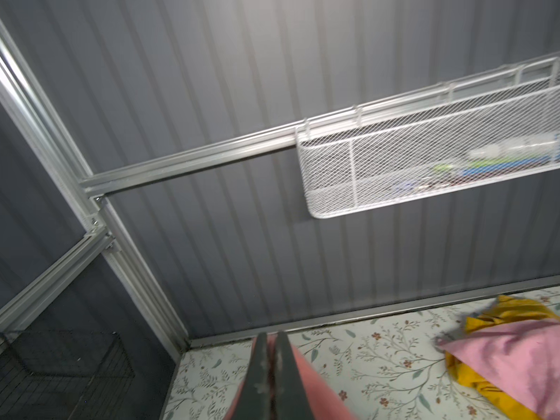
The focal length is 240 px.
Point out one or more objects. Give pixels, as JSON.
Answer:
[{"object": "cloth", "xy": [321, 395]}]

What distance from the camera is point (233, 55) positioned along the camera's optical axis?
37.3cm

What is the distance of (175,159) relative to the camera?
1.400 ft

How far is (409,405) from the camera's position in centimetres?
44.1

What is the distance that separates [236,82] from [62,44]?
0.891 ft

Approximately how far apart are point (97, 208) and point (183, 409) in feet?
1.45

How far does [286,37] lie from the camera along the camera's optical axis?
36.5 cm

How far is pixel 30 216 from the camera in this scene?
36.6 cm

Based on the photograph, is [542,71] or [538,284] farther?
[538,284]

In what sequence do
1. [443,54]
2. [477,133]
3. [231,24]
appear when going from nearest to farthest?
[477,133] < [231,24] < [443,54]

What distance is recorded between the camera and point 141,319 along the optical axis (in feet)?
1.84

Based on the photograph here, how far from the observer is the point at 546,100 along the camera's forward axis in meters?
0.30

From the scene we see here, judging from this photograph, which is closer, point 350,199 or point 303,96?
point 350,199

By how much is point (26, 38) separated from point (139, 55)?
6.70 inches

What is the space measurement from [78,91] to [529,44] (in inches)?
28.45

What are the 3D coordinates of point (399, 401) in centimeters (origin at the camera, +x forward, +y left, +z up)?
(45.0, -22.0, -33.2)

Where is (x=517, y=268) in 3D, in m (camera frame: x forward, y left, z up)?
(0.595, -0.568, -0.131)

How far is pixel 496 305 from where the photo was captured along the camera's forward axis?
0.54 meters
